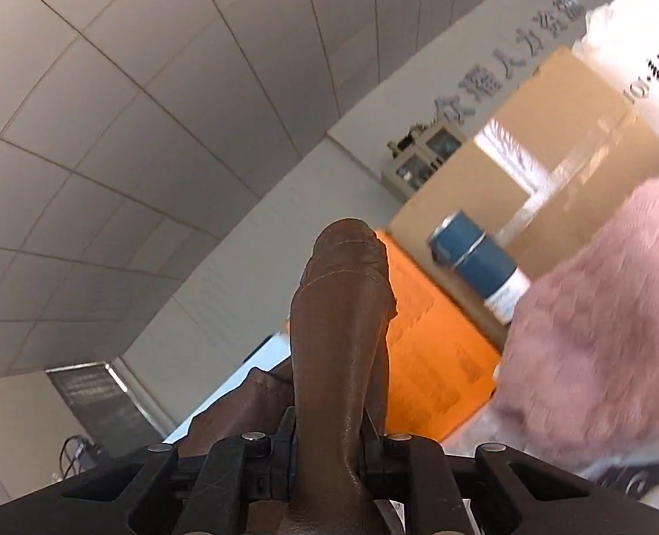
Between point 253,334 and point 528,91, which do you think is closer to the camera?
point 528,91

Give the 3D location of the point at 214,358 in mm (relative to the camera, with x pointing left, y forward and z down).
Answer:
(1184, 4254, 928)

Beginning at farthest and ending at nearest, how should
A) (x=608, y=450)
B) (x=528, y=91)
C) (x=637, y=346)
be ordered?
(x=528, y=91), (x=608, y=450), (x=637, y=346)

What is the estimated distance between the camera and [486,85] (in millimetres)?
4107

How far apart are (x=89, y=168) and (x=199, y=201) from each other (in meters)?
1.372

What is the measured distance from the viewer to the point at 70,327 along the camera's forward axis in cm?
316.9

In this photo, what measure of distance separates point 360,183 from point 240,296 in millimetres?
1665

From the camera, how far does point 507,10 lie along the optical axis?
13.546ft

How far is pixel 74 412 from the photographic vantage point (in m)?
3.146

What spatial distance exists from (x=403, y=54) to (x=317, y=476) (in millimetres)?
4663

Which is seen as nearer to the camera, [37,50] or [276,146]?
[37,50]

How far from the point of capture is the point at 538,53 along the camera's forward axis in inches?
159.26

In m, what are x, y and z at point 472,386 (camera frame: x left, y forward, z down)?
(-0.200, 0.557, 0.161)

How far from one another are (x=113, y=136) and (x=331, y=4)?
67.96 inches

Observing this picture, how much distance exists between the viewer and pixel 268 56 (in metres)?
2.669

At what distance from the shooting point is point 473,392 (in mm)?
556

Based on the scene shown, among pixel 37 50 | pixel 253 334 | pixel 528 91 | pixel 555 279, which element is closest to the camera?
pixel 555 279

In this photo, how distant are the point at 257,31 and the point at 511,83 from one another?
2.984 meters

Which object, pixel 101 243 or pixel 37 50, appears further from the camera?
pixel 101 243

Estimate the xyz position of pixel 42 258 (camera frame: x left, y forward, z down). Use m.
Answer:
(1.833, 2.314, -0.104)

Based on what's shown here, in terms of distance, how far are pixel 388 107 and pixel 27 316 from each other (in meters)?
3.818

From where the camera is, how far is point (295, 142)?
13.192 ft

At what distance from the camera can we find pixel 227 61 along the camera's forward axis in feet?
7.856
